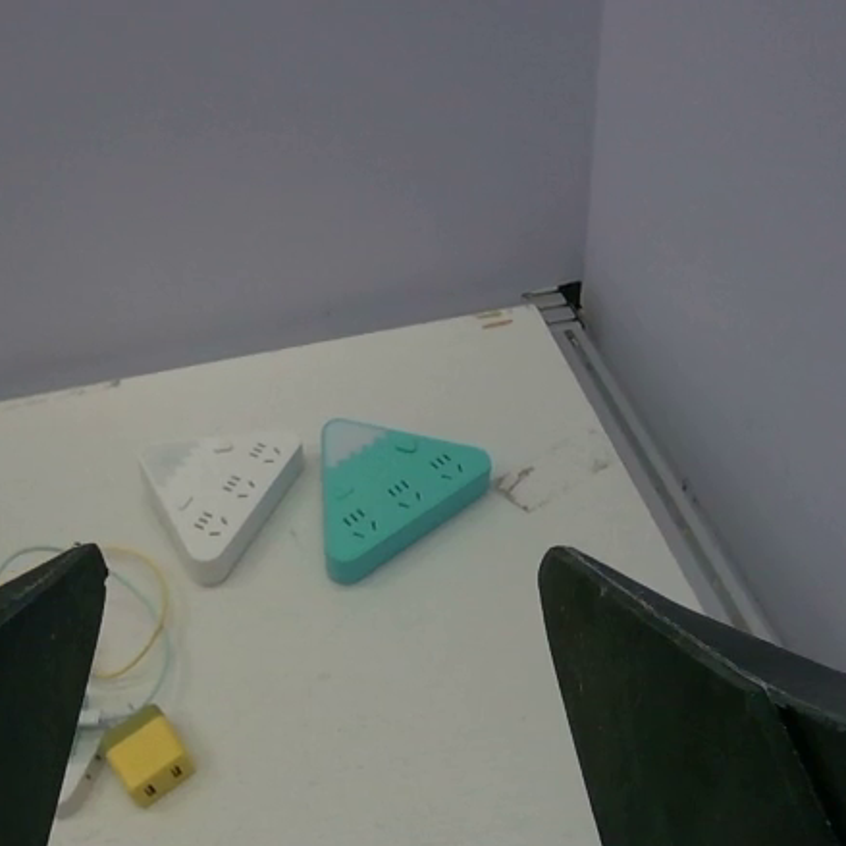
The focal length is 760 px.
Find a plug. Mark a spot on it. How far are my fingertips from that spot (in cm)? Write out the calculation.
Where the fingertips would meet: at (320, 566), depth ≈ 14.9 cm
Plug: at (143, 750), depth ≈ 44.9 cm
Ahead = object depth − fingertip depth = 44.9 − 14.9 = 30.0 cm
Right of the fingertips ≈ -10.8 cm
Down from the fingertips ≈ 14.6 cm
Straight-line distance = √(ahead² + right² + down²) = √(30.0² + (-10.8)² + 14.6²) = 35.1 cm
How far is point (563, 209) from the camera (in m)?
0.750
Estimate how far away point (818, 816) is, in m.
0.065
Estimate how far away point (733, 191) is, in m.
0.481
